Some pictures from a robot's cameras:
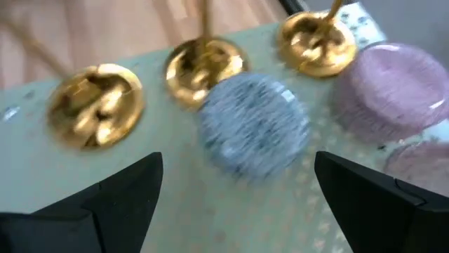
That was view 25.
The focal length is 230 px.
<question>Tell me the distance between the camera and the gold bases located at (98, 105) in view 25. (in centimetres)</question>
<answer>Roughly 15.8 cm.</answer>
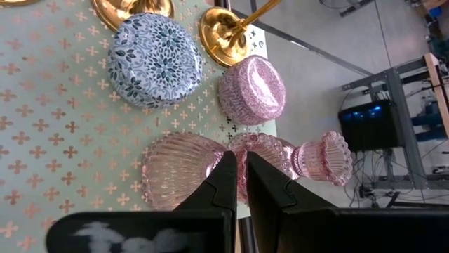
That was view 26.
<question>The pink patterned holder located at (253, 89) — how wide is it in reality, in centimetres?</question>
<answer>Roughly 6.4 cm.</answer>
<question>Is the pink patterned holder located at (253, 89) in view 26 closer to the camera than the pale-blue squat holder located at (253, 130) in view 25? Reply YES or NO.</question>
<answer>NO.</answer>
